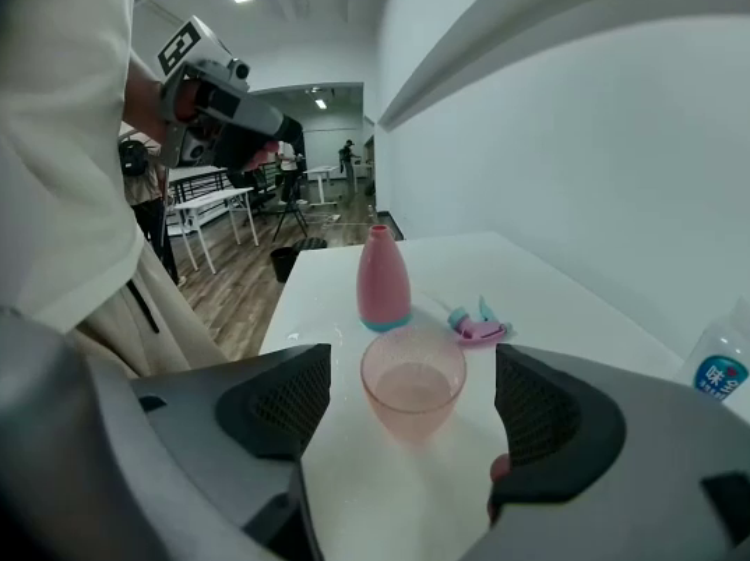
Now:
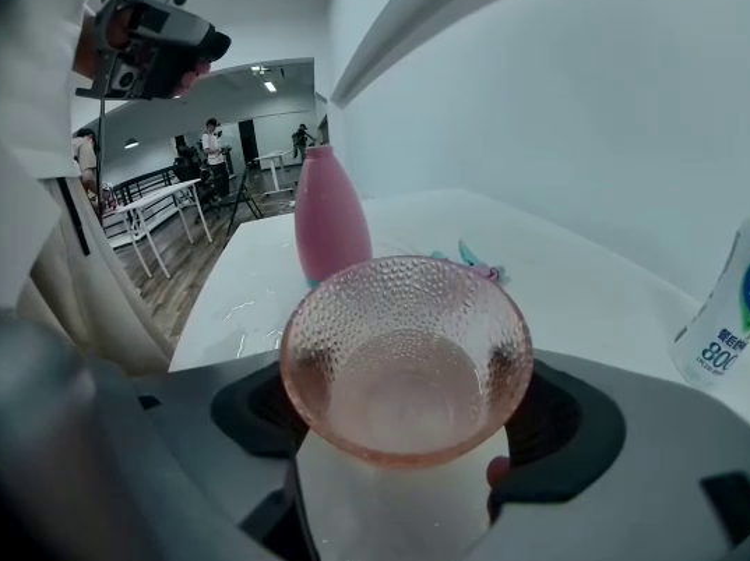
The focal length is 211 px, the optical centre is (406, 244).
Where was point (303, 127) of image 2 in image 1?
[350, 143]
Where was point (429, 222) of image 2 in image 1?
[459, 271]
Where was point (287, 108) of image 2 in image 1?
[335, 124]
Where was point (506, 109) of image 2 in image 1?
[539, 164]
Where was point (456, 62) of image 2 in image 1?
[496, 110]
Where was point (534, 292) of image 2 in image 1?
[532, 348]
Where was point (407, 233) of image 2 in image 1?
[439, 282]
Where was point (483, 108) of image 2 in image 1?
[519, 159]
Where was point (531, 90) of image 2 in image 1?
[563, 149]
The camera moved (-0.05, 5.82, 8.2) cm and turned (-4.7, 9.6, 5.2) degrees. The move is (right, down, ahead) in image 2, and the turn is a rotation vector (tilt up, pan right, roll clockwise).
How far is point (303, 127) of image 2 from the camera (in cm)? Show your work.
Match in image 1: (350, 143)
Lens distortion: too large to triangulate
Depth: about 407.0 cm
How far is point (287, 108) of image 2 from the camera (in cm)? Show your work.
Match in image 1: (335, 124)
Lens distortion: too large to triangulate
Depth: about 390.0 cm
